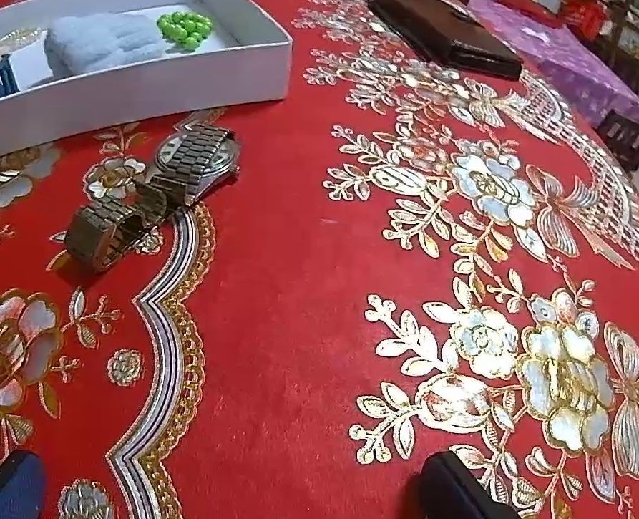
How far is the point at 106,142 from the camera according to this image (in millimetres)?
187

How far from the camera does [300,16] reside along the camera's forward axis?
0.337 m

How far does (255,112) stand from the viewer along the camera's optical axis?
21.7cm

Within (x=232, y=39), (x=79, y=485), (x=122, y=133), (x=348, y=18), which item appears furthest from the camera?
(x=348, y=18)

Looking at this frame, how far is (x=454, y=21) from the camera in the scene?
0.347m

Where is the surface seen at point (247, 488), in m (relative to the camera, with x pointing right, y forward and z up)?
(-0.017, 0.103, -0.059)

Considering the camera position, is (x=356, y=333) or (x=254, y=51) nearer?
(x=356, y=333)

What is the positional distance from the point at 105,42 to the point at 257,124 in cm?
8.5

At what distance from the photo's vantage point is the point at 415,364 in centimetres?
13.6

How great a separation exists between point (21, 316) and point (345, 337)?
0.355 ft

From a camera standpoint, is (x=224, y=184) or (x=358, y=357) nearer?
(x=358, y=357)

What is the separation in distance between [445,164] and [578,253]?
7.9 cm

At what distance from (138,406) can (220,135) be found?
11.6cm

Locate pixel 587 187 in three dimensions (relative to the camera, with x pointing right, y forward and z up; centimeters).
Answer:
(16.8, 23.7, 5.1)

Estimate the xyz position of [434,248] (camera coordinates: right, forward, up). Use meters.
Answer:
(0.046, 0.172, 0.005)

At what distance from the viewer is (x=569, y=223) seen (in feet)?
0.676

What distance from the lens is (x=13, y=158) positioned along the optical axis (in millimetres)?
174

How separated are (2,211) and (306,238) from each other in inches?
5.04

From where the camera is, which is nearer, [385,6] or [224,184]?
[224,184]

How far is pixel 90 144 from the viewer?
0.185m

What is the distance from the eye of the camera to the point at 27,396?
0.105 metres

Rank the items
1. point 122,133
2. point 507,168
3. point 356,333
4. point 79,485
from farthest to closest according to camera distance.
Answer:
1. point 507,168
2. point 122,133
3. point 356,333
4. point 79,485

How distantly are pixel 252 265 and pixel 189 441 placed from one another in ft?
0.211
